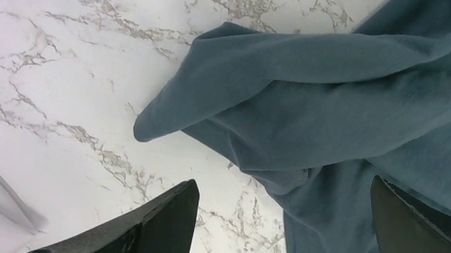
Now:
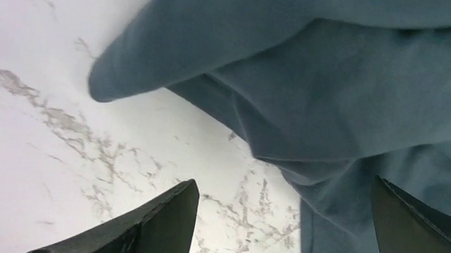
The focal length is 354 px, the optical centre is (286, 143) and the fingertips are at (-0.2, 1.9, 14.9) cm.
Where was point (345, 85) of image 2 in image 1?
[296, 120]
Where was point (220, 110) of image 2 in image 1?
[220, 145]
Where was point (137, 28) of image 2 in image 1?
[167, 91]
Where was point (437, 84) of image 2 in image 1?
[357, 116]
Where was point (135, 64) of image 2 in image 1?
[165, 114]
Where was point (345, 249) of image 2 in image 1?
[319, 251]
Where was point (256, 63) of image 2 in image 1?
[239, 109]
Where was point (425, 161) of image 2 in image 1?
[370, 176]
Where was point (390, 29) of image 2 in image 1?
[320, 84]
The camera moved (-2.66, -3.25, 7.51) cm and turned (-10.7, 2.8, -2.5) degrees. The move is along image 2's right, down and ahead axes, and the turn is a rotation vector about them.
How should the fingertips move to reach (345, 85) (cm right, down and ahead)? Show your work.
Match in image 1: (296, 120)
Lens distortion: small
Corrected for the turn = (296, 120) rotated by (10.7, -2.8, 2.5) degrees = (281, 52)
Parallax in x = 281 − 345 = -64 px
Pixels from centre = 281 − 286 = -5 px
Depth = (focal length × move right − pixels from centre × move ahead) ÷ parallax = (354 × (-2.66) − (-5) × 7.51) ÷ (-64) = (-941.64 − (-37.55)) ÷ (-64) = -904.09 ÷ (-64) = 14.1 cm
Right of the camera = (x − centre x) × depth ÷ focal length = (345 − 286) × 14.1 ÷ 354 = 2.4 cm
Down from the camera = (y − centre y) × depth ÷ focal length = (85 − 143) × 14.1 ÷ 354 = -2.3 cm
From the fingertips = (right, down, depth) − fingertips = (2.4, -2.3, 14.1) − (-0.2, 1.9, 14.9) = (2.6, -4.2, -0.8) cm
Between the fingers? no
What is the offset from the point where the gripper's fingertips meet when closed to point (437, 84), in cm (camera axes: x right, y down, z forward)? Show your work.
Match in image 1: (357, 116)
Lens distortion: small
Corrected for the turn = (357, 116) rotated by (10.7, -2.8, 2.5) degrees = (344, 51)
Parallax in x = 344 − 437 = -93 px
Pixels from centre = 344 − 286 = 58 px
Depth = (focal length × move right − pixels from centre × move ahead) ÷ parallax = (354 × (-2.66) − 58 × 7.51) ÷ (-93) = (-941.64 − 435.58) ÷ (-93) = -1377.22 ÷ (-93) = 14.8 cm
Right of the camera = (x − centre x) × depth ÷ focal length = (437 − 286) × 14.8 ÷ 354 = 6.3 cm
Down from the camera = (y − centre y) × depth ÷ focal length = (84 − 143) × 14.8 ÷ 354 = -2.5 cm
From the fingertips = (right, down, depth) − fingertips = (6.3, -2.5, 14.8) − (-0.2, 1.9, 14.9) = (6.5, -4.4, -0.1) cm
Between the fingers? no
